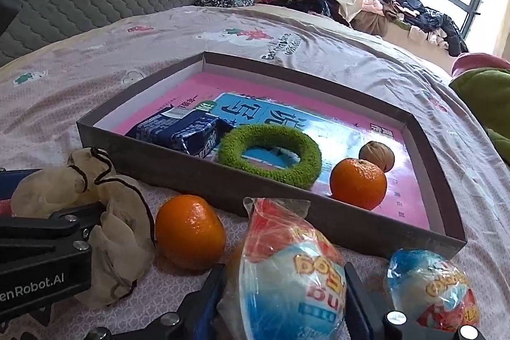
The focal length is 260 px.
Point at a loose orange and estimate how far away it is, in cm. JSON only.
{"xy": [189, 233], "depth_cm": 11.1}
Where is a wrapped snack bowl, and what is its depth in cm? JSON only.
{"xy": [287, 295], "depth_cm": 7.8}
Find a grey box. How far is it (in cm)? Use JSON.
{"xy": [328, 212], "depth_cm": 14.3}
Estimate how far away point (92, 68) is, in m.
0.26
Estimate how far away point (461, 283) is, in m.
0.10
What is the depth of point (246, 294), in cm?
7.9
